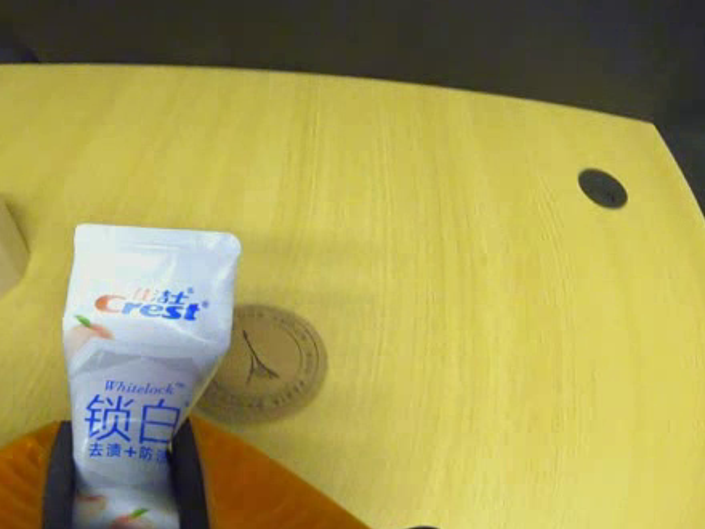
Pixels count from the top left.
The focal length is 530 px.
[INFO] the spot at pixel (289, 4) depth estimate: 43.0 cm
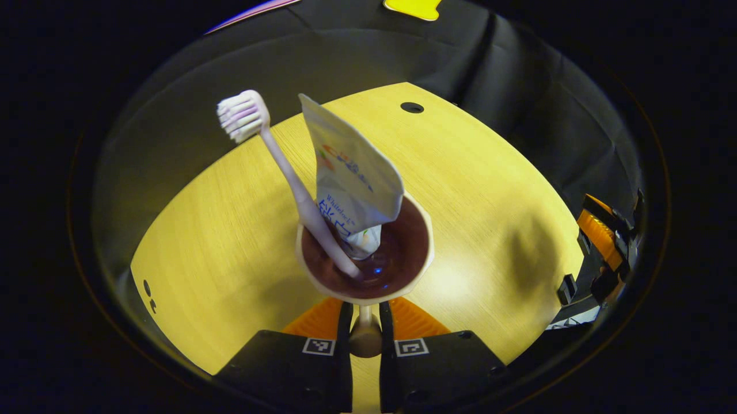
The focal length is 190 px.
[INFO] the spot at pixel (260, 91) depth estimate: 20.4 cm
